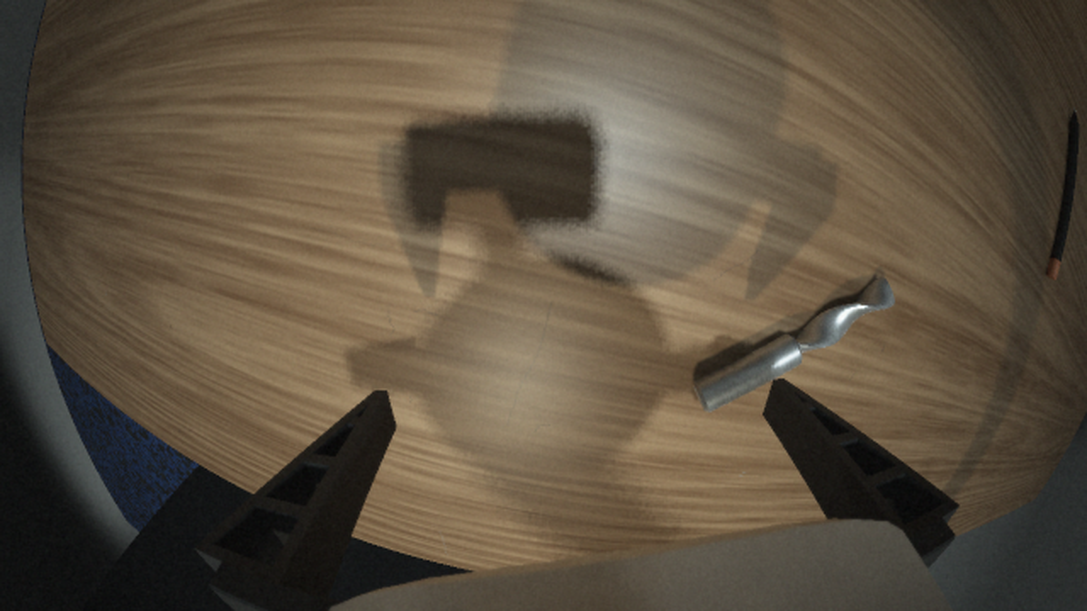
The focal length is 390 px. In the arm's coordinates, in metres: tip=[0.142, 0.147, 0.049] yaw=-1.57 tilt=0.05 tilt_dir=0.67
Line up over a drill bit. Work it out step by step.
Drill bit: pixel (788, 350)
Where the gripper would land: (580, 345)
Offset right in the picture ≈ 0.074 m
Offset up in the picture ≈ 0.001 m
Picture right, in the arm's axes = (cos(yaw), sin(yaw)) = (cos(-1.57), sin(-1.57)) = (0.001, -1.000)
Picture up, in the arm's axes = (-sin(yaw), cos(yaw)) = (1.000, 0.001)
Move = offset right * picture right + offset up * picture up = 0.074 * (0.001, -1.000) + 0.001 * (1.000, 0.001) = (0.001, -0.074) m
New position = tip + move = (0.142, 0.147) + (0.001, -0.074) = (0.143, 0.073) m
Length of the move = sqrt(0.001^2 + (-0.074)^2) = 0.074 m
Lined up already (within 0.02 m)? 0.074 >= 0.02, so no
